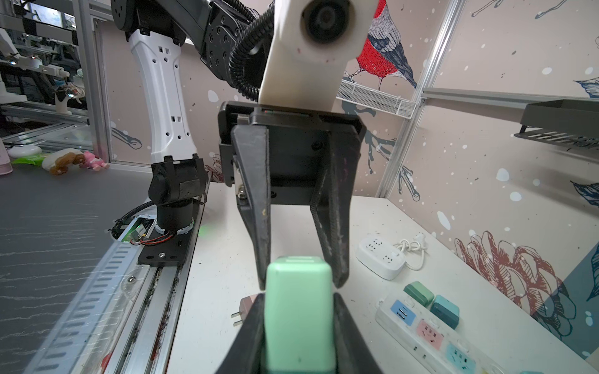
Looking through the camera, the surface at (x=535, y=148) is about 52.1 cm away.
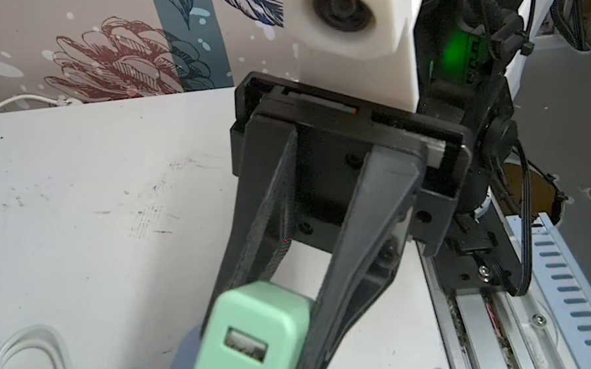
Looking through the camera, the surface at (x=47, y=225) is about 50.7 cm away.
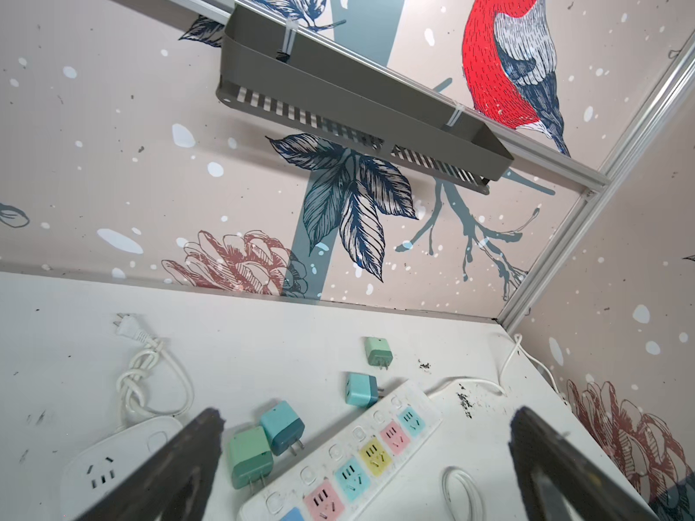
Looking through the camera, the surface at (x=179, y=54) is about 40.9 cm away.
